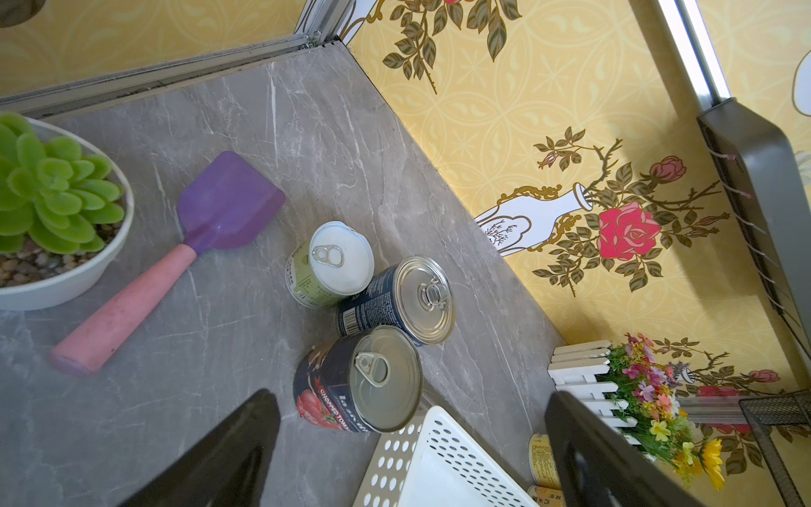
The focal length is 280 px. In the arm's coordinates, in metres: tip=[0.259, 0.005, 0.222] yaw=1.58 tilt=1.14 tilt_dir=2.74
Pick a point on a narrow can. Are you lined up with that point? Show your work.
Narrow can: at (359, 377)
Going straight down, the gripper lands at: (234, 412)
Offset right in the image ≈ 0.054 m
Offset up in the image ≈ 0.021 m
Image right, in the arm's axes = (cos(yaw), sin(yaw)) = (cos(1.58), sin(1.58)) = (-0.009, 1.000)
Image up, in the arm's axes = (-sin(yaw), cos(yaw)) = (-1.000, -0.009)
Move = offset right * image right + offset up * image up = 0.054 * (-0.009, 1.000) + 0.021 * (-1.000, -0.009) = (-0.021, 0.054) m
Target = tip + move = (0.259, 0.005) + (-0.021, 0.054) = (0.238, 0.059) m
Length of the move = sqrt((-0.021)^2 + 0.054^2) = 0.058 m
Lined up (within 0.02 m)? 0.058 >= 0.02, so no
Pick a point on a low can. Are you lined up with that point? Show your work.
Low can: at (330, 266)
Going straight down, the gripper lands at: (234, 412)
Offset right in the image ≈ 0.040 m
Offset up in the image ≈ 0.120 m
Image right, in the arm's axes = (cos(yaw), sin(yaw)) = (cos(1.58), sin(1.58)) = (-0.009, 1.000)
Image up, in the arm's axes = (-sin(yaw), cos(yaw)) = (-1.000, -0.009)
Move = offset right * image right + offset up * image up = 0.040 * (-0.009, 1.000) + 0.120 * (-1.000, -0.009) = (-0.120, 0.039) m
Target = tip + move = (0.259, 0.005) + (-0.120, 0.039) = (0.139, 0.044) m
Length of the move = sqrt((-0.120)^2 + 0.039^2) = 0.126 m
Lined up (within 0.02 m)? 0.126 >= 0.02, so no
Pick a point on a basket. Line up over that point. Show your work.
Basket: at (429, 467)
Going straight down, the gripper lands at: (234, 412)
Offset right in the image ≈ 0.228 m
Offset up in the image ≈ -0.053 m
Image right, in the arm's axes = (cos(yaw), sin(yaw)) = (cos(1.58), sin(1.58)) = (-0.009, 1.000)
Image up, in the arm's axes = (-sin(yaw), cos(yaw)) = (-1.000, -0.009)
Move = offset right * image right + offset up * image up = 0.228 * (-0.009, 1.000) + (-0.053) * (-1.000, -0.009) = (0.051, 0.228) m
Target = tip + move = (0.259, 0.005) + (0.051, 0.228) = (0.310, 0.233) m
Length of the move = sqrt(0.051^2 + 0.228^2) = 0.234 m
Lined up to begin with (within 0.02 m)? 0.234 >= 0.02, so no
